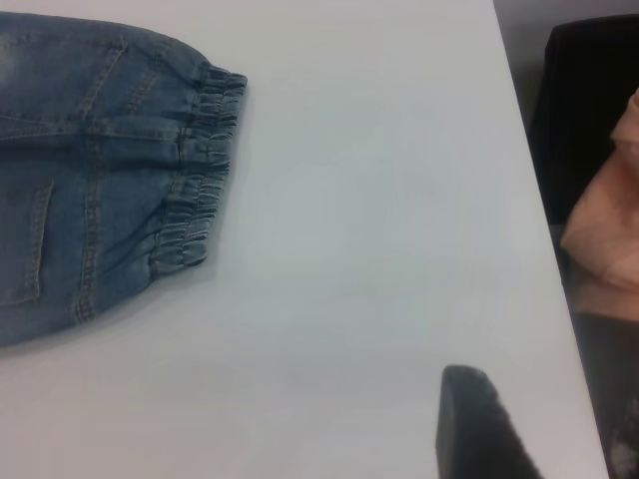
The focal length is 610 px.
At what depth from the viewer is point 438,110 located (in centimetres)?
55.2

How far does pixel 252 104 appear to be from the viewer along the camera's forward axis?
55.7 cm

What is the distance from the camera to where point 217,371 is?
16.53 inches

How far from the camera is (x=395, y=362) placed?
1.387 ft

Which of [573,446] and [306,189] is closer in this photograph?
[573,446]

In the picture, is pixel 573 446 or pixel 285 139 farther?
pixel 285 139

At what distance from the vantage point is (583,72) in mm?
709

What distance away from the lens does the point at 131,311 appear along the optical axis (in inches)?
17.51

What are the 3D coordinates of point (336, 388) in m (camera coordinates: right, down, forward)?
(0.016, 0.098, 0.413)

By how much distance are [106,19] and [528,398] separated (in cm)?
53.6

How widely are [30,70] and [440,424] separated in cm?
44.7

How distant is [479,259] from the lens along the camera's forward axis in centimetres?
46.7

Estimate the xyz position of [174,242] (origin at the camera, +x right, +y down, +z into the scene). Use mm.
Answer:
(-106, -1, 462)

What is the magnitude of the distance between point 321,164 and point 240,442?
239 millimetres

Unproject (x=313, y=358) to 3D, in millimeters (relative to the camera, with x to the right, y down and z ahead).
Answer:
(-1, 80, 424)

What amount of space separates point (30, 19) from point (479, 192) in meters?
0.459

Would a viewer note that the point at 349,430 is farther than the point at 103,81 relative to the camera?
No

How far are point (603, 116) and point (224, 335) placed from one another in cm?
55.1

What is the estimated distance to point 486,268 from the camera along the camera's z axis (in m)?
0.463

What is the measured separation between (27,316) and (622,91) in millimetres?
667

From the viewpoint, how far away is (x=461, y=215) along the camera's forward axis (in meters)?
0.490
